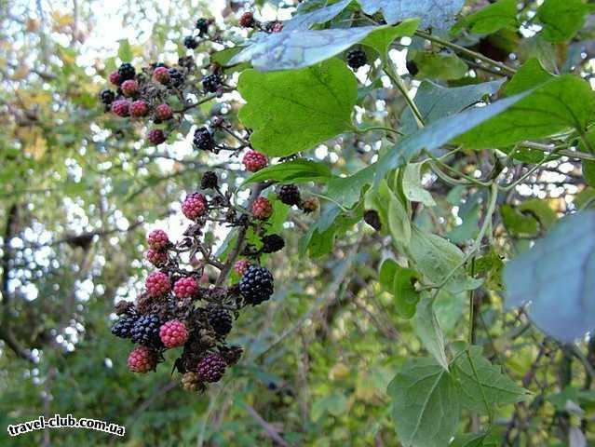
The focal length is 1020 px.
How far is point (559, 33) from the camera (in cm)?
54.2
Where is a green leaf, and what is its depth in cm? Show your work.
Position in the image: (439, 133)
Edges: (376, 167), (527, 92)
Size in pixels = √((527 - 376)² + (167 - 92)²) = 169 px
True size ≈ 5.8 cm
Distance from the camera = focal length × true size / size in pixels = 1020 × 5.8 / 169 = 35.0 cm
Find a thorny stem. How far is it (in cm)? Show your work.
Position in the image: (239, 237)
Edges: (219, 286), (261, 182)
Size in pixels = √((261 - 219)² + (286 - 182)²) = 112 px
True size ≈ 5.2 cm
Distance from the camera = focal length × true size / size in pixels = 1020 × 5.2 / 112 = 47.4 cm
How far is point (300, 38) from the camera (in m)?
0.372
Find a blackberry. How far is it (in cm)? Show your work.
Position in the image: (256, 285)
Edges: (252, 304), (261, 267)
Size in pixels = √((261 - 252)² + (304 - 267)²) = 38 px
True size ≈ 1.7 cm
Distance from the camera = focal length × true size / size in pixels = 1020 × 1.7 / 38 = 45.6 cm
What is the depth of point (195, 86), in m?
0.625
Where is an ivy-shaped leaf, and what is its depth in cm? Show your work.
Position in the image: (297, 106)
Edges: (241, 120), (357, 90)
Size in pixels = √((357 - 241)² + (120 - 90)²) = 120 px
True size ≈ 5.1 cm
Distance from the camera = focal length × true size / size in pixels = 1020 × 5.1 / 120 = 43.4 cm
